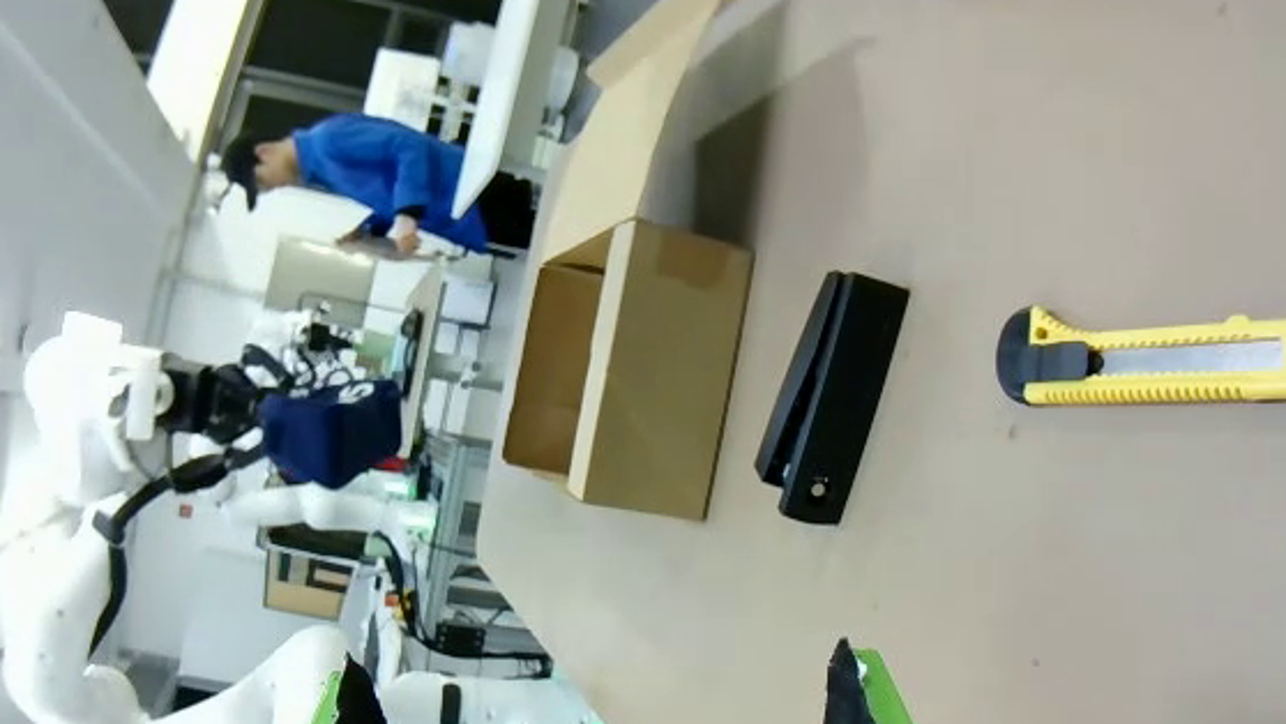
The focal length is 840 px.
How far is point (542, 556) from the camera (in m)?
0.883
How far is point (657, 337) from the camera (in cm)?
52.1
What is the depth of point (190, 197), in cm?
556.2
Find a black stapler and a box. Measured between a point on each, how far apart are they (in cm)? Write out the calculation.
Black stapler: at (826, 406), depth ≈ 38.9 cm
Box: at (625, 372), depth ≈ 51.6 cm
Gap in the image plane ≈ 9.3 cm
Depth gap = 51.6 − 38.9 = 12.7 cm
Straight-line distance = √(gap in the image plane² + depth gap²) = √(9.3² + 12.7²) = 15.7 cm
